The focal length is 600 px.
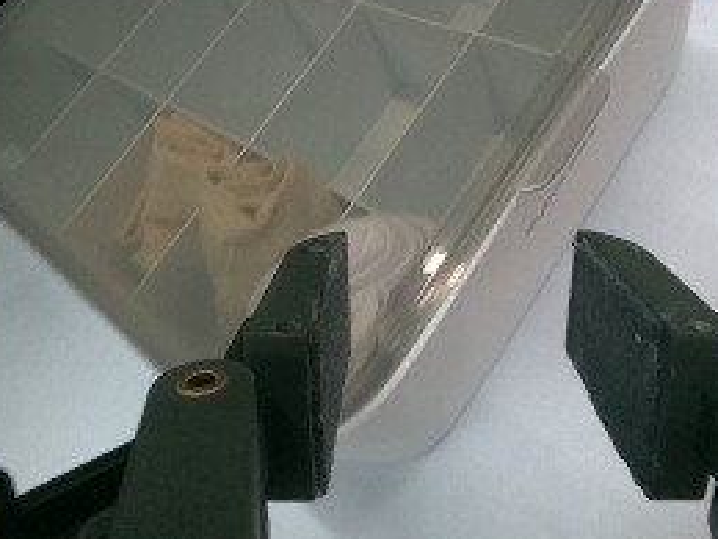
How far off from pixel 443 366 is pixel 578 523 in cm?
7.2

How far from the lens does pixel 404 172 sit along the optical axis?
8.46 inches

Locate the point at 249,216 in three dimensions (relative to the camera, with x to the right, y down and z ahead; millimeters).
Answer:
(-34, -17, 197)

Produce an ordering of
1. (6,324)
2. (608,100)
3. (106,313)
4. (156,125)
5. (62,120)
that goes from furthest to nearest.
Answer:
(6,324) → (62,120) → (156,125) → (106,313) → (608,100)

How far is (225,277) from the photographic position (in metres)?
0.20

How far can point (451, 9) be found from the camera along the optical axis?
0.23 metres

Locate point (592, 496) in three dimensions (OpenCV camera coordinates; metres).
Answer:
(0.077, 0.075, 0.195)

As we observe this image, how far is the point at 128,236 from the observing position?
258 millimetres

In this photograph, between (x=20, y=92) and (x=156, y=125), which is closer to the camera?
(x=156, y=125)

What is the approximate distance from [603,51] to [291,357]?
0.470ft

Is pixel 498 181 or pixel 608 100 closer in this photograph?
pixel 498 181

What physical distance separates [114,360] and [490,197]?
0.22 metres

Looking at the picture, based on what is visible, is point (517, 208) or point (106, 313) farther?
point (106, 313)

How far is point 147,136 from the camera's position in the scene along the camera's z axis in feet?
0.92

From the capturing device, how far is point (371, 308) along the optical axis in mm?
161

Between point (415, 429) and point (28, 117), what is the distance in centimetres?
25.2

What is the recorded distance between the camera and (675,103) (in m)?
0.24

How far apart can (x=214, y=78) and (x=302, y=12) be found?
5.0 cm

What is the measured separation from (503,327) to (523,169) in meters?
0.07

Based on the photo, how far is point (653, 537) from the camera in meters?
0.18

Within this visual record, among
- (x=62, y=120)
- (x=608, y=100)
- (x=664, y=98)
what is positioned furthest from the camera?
(x=62, y=120)

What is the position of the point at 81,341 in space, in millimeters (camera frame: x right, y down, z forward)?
(-140, 36, 320)

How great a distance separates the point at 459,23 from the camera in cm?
23.0
